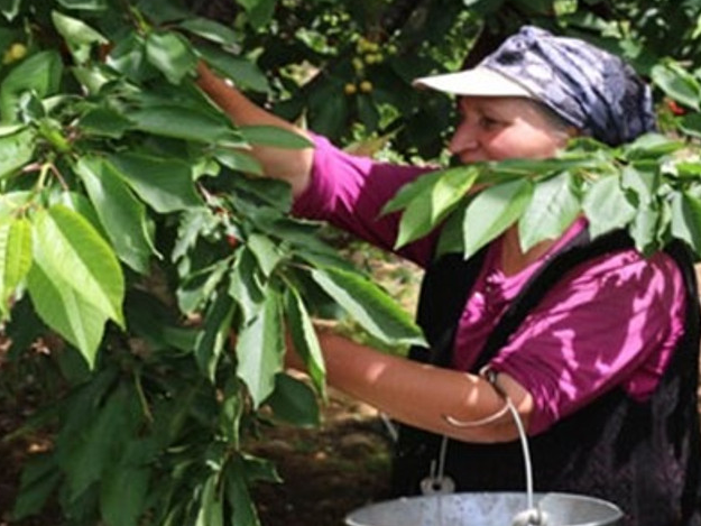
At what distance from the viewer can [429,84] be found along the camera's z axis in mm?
2360

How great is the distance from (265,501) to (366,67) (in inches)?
85.7

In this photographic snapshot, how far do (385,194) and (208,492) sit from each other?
0.74 metres

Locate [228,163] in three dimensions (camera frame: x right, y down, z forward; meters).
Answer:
(-0.14, -0.12, 1.93)

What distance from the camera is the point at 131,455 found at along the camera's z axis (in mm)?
2065

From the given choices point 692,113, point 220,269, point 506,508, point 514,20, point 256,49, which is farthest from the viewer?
point 256,49

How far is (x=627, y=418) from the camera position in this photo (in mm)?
2297

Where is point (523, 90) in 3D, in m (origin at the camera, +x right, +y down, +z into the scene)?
(0.23, -0.23, 2.25)

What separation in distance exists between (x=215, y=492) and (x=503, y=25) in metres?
1.76

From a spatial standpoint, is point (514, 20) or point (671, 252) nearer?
point (671, 252)

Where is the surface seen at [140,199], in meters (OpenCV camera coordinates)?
(-0.23, -0.07, 1.83)

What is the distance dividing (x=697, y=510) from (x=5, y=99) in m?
1.15

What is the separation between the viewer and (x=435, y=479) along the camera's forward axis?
2256mm

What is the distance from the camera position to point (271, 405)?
6.72 ft

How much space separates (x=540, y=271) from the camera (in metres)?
2.26

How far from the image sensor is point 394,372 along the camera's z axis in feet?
6.91

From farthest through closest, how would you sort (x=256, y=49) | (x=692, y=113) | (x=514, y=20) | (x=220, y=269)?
(x=256, y=49) → (x=514, y=20) → (x=692, y=113) → (x=220, y=269)

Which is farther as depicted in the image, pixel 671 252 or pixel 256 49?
pixel 256 49

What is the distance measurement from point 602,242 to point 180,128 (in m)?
0.70

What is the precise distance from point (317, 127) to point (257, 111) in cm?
80

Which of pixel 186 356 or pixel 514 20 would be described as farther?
pixel 514 20

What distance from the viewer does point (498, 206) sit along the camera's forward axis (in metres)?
1.89

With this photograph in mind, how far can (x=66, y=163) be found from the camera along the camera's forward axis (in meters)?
1.63
